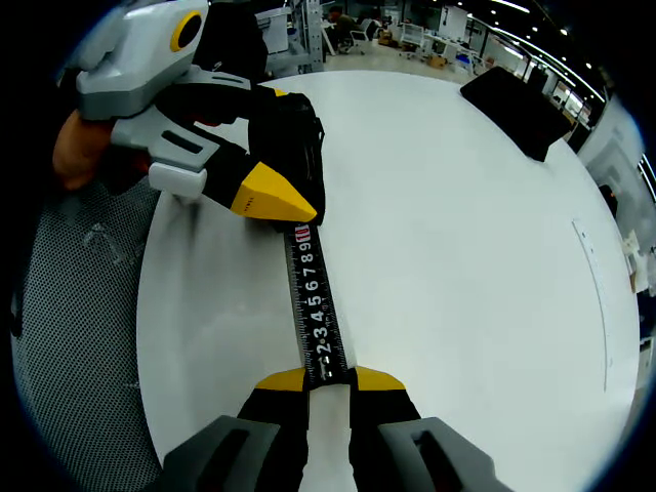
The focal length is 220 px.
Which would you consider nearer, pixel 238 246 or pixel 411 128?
pixel 238 246

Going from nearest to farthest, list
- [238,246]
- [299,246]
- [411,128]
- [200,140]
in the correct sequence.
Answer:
[200,140]
[299,246]
[238,246]
[411,128]

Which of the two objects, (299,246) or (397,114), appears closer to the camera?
(299,246)

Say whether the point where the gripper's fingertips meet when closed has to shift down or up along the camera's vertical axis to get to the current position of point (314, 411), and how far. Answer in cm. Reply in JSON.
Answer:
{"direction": "down", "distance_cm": 3.5}

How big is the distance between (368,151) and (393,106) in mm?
143

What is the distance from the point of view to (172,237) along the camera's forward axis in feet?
0.595

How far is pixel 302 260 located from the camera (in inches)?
5.45

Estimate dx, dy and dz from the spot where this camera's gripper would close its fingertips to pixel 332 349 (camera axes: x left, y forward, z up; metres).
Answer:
(0.003, -0.013, 0.014)

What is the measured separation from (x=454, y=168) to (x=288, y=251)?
0.202 m

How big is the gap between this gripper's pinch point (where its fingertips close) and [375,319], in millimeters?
38

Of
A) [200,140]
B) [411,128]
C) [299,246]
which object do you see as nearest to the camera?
[200,140]

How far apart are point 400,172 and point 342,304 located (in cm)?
14.2

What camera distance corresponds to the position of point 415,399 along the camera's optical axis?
0.380 ft

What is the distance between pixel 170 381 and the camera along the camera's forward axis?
0.123 m

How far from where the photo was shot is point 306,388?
0.088 m

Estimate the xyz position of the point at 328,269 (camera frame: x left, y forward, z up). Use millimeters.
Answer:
(1, 160, -6)

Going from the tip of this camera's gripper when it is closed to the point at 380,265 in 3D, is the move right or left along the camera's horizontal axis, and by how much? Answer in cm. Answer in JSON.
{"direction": "right", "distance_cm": 3.3}

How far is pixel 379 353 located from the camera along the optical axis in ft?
0.429

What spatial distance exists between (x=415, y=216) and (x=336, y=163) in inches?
3.81

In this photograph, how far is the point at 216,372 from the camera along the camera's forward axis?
0.130 meters

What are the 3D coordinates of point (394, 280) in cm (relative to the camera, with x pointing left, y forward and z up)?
(-4.6, 15.0, -1.4)

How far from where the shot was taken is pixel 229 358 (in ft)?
0.442

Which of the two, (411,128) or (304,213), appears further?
(411,128)

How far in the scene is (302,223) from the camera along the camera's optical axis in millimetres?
159

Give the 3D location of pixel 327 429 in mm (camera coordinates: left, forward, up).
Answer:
(2, 110, -109)

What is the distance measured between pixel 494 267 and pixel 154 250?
331mm

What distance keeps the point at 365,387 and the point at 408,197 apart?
161 mm
